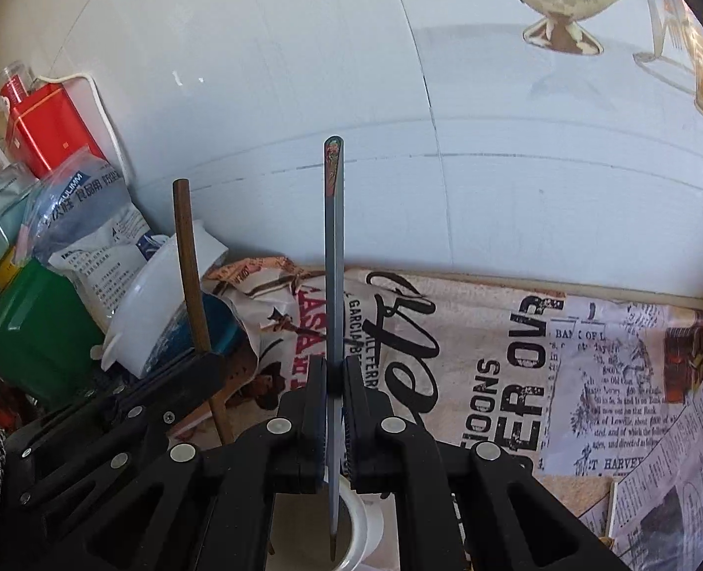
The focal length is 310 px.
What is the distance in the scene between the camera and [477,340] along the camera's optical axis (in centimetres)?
28.1

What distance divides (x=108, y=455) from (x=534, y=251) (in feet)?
0.995

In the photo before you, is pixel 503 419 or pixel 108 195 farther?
pixel 108 195

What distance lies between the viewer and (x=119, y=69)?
0.614ft

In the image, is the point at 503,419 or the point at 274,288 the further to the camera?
the point at 274,288

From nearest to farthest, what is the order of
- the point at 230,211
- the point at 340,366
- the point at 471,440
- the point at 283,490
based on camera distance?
the point at 283,490, the point at 340,366, the point at 471,440, the point at 230,211

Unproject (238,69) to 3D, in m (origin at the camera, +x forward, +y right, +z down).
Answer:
(0.184, -0.085, -0.171)

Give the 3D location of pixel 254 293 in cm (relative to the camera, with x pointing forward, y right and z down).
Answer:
(32.7, -10.7, 0.9)

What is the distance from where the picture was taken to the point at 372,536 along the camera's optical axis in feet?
0.531

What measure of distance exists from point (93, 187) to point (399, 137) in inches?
12.45

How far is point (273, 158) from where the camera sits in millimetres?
250

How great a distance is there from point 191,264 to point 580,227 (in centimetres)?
27.1

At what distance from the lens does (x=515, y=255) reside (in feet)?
0.800

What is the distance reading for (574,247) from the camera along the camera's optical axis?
21.1cm

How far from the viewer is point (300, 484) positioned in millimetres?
62

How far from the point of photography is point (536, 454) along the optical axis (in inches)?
7.58

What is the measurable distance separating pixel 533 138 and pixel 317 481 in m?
0.222

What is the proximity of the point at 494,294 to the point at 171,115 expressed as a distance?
350 millimetres

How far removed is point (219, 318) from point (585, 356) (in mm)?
385

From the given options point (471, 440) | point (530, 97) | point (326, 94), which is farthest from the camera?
point (471, 440)

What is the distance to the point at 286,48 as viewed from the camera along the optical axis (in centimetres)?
16.5

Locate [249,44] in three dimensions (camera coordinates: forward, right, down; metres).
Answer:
(0.165, -0.071, -0.180)

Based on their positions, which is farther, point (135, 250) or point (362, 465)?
point (135, 250)
